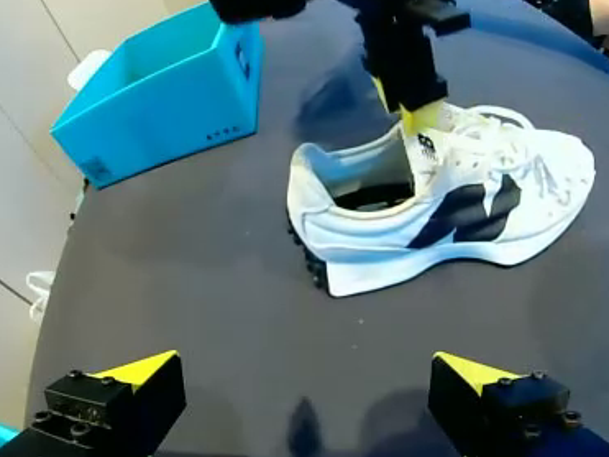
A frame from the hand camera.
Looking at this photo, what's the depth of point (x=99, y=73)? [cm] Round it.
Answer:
approximately 55 cm
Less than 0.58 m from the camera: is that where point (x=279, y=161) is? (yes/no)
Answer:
yes
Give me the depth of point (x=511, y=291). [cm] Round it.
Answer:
approximately 25 cm
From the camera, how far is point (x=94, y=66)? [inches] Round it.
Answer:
approximately 57 in
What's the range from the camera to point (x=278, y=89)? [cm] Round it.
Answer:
approximately 54 cm
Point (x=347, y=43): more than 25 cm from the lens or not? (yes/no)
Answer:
yes
